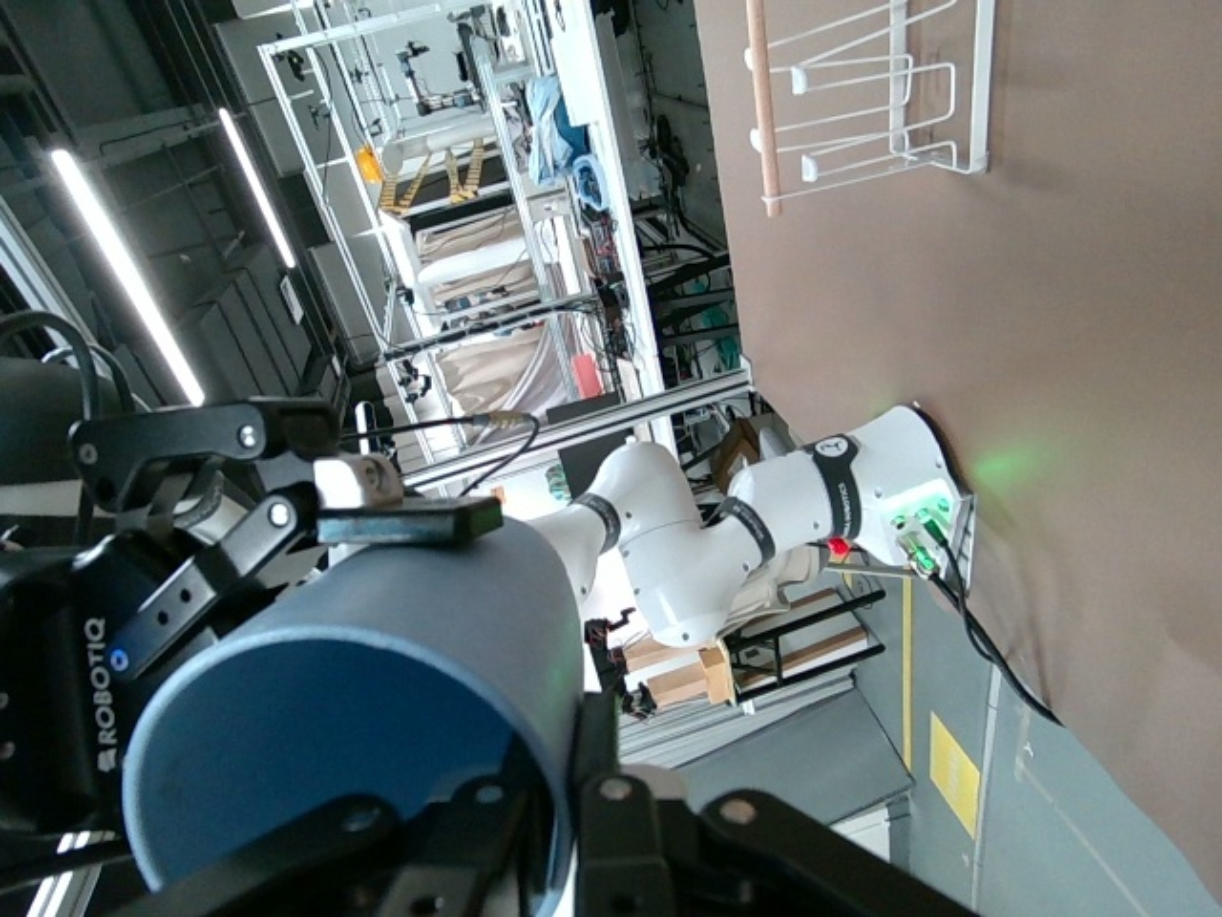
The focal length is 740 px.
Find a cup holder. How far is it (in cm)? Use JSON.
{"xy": [869, 86], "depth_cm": 78.2}
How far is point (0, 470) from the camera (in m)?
0.22
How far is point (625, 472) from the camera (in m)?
0.87
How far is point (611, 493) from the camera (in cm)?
86.0
